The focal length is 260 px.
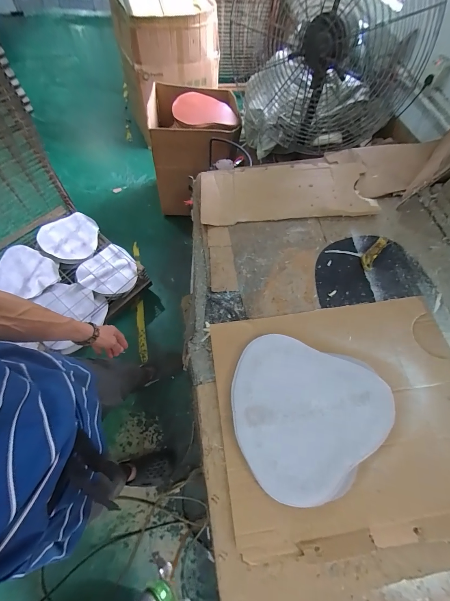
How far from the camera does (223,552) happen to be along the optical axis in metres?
0.52

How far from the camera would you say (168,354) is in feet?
4.62

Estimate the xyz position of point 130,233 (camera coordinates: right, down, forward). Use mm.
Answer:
(-683, -483, 1903)

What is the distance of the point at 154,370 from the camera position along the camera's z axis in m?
1.37

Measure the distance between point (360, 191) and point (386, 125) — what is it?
2.299 ft

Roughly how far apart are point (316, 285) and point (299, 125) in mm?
827

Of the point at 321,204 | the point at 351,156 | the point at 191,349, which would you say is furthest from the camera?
the point at 351,156

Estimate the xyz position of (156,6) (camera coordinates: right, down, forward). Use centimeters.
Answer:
(-41.8, -179.3, 160.6)

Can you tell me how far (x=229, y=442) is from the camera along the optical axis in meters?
0.60

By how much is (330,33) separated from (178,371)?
57.66 inches

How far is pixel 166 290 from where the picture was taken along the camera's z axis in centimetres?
167.5

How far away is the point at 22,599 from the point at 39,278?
129.5cm

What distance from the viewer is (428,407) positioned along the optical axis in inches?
24.94

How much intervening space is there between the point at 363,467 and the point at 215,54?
2650 millimetres

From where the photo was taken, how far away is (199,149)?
1384mm

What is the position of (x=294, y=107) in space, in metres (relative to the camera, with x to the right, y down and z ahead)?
(0.292, -0.805, 1.102)

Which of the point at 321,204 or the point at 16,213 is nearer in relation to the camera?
the point at 321,204

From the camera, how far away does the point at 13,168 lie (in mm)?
1234

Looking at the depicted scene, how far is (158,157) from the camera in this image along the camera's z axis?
1.52 meters

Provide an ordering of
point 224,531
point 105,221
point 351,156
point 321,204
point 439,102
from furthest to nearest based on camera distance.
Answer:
point 105,221 > point 439,102 > point 351,156 > point 321,204 > point 224,531

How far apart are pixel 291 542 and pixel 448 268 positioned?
858 millimetres

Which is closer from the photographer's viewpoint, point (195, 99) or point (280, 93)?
point (280, 93)

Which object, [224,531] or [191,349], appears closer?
[224,531]
